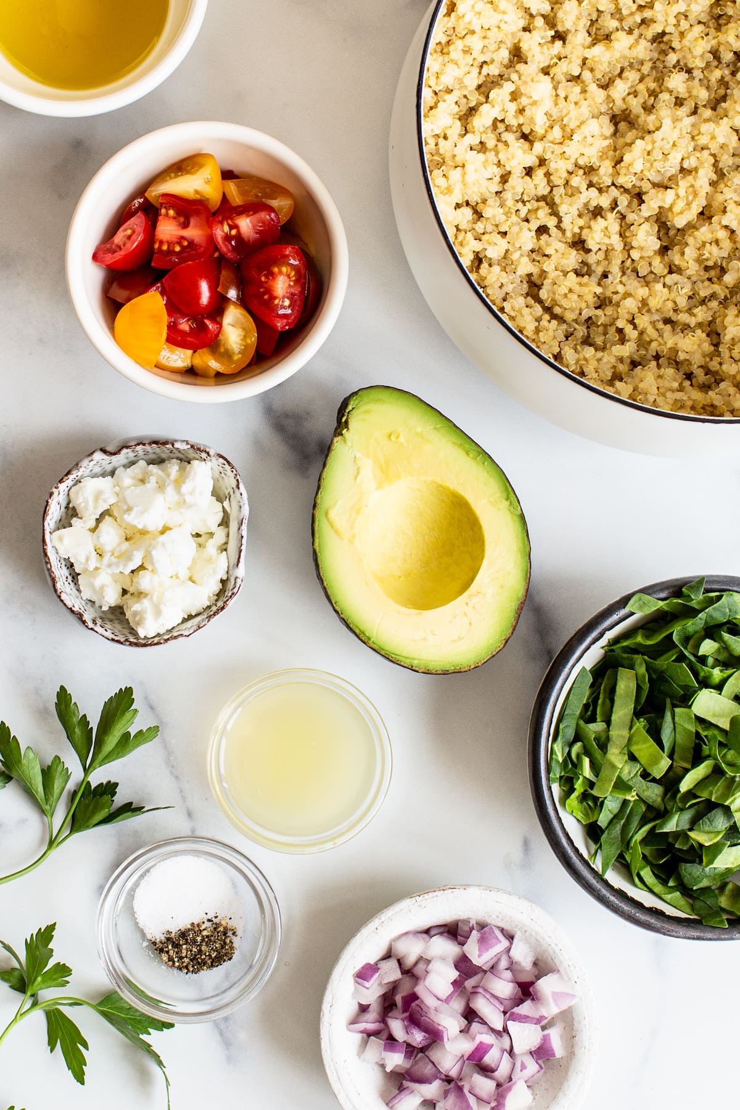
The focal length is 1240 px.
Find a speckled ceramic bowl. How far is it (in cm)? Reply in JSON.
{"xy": [108, 465], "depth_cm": 46.7}
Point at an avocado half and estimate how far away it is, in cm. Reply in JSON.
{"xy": [419, 534], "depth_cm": 46.4}
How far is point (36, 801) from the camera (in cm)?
48.0
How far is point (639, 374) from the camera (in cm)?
44.3
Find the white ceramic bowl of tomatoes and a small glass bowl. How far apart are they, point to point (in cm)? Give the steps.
White ceramic bowl of tomatoes: at (206, 262), depth ≈ 43.4 cm
Small glass bowl: at (328, 832), depth ≈ 50.4 cm
Difference in the image plane ≈ 21.9 cm
Depth difference = 50.4 - 43.4 = 7.0 cm
Total distance = √(difference in the image plane² + depth difference²) = √(21.9² + 7.0²) = 23.0 cm
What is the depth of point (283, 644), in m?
0.494
